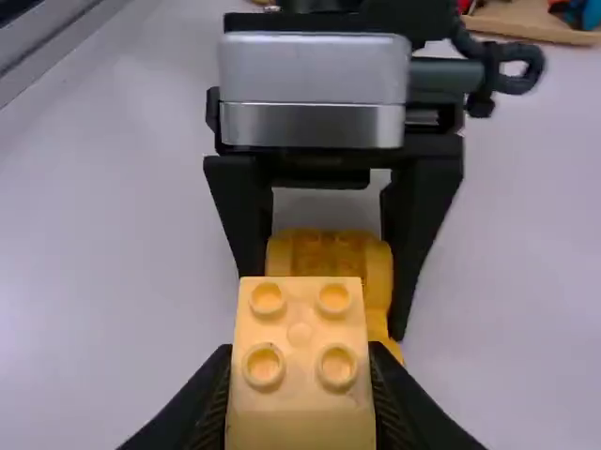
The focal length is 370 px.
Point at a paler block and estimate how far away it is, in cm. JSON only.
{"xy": [301, 413], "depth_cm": 7.8}
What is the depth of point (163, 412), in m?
0.06
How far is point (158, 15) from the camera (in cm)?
36.3
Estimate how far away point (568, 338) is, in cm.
17.8
